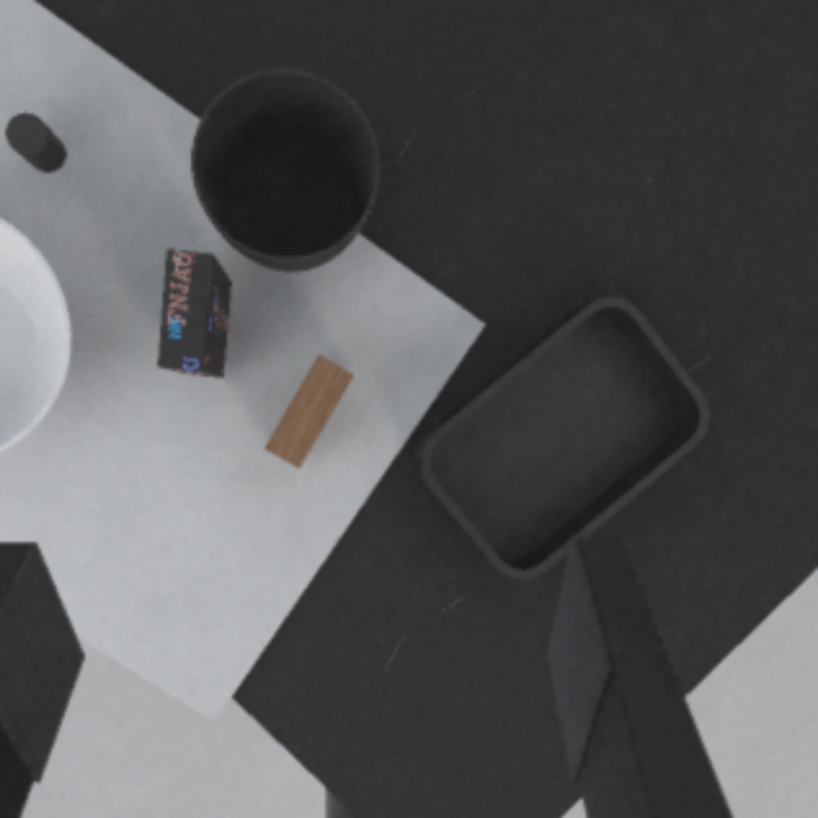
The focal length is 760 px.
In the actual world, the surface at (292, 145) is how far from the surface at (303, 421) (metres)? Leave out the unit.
0.155
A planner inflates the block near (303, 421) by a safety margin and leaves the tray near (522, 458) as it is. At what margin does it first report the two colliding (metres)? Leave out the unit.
0.053
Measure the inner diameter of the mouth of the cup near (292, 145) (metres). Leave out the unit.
0.085
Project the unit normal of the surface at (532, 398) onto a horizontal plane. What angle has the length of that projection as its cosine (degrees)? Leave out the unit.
90
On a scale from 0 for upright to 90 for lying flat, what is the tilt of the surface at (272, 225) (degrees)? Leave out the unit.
90
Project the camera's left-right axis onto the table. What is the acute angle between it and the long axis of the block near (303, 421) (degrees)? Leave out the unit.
60
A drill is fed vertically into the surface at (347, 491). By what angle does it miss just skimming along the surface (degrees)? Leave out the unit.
89
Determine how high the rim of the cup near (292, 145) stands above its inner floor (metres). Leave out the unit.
0.066
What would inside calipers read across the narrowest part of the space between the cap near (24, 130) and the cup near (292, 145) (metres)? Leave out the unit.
0.083
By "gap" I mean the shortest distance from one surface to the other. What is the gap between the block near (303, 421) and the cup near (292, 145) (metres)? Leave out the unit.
0.044
